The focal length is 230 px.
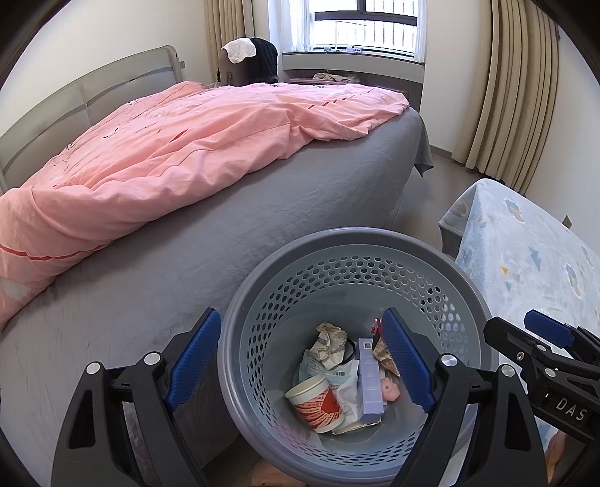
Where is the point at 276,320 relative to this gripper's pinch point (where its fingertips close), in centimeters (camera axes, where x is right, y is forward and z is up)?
(-3.0, 15.0, -4.6)

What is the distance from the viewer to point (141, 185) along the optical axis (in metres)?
0.208

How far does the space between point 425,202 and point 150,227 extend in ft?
4.122

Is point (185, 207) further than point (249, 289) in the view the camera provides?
Yes

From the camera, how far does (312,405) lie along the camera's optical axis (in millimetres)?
278

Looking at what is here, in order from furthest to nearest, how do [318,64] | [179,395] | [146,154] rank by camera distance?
[318,64]
[146,154]
[179,395]

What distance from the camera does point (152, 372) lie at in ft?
0.197

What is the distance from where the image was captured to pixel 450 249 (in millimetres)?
630

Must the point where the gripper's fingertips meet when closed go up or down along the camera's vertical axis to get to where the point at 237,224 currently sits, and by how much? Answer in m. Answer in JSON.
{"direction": "up", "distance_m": 0.072}

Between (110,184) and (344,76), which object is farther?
(344,76)

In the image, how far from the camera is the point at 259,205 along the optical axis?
28.6 cm

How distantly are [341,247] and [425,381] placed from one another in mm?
216

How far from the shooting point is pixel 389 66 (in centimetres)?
136.5

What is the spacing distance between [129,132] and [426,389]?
3.319 ft

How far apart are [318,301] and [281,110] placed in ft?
1.027

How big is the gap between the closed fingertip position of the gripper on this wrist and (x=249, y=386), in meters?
0.109

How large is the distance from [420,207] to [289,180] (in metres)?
1.013

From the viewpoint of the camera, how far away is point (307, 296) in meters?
0.310

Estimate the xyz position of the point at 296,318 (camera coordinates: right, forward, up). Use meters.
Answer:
(-0.006, 0.317, -0.088)

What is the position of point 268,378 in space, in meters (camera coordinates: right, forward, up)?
(-0.041, 0.258, -0.154)

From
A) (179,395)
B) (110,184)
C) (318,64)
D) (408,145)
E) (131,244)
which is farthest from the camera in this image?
(318,64)

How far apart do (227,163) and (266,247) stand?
130 millimetres

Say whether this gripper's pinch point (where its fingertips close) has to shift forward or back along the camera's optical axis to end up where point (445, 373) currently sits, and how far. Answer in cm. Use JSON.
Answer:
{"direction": "back", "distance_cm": 6.9}

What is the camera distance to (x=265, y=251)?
256 millimetres

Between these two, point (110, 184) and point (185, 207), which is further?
point (185, 207)

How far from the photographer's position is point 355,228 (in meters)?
0.263

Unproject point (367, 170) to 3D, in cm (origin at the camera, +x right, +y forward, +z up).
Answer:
(12.7, 40.9, 16.4)
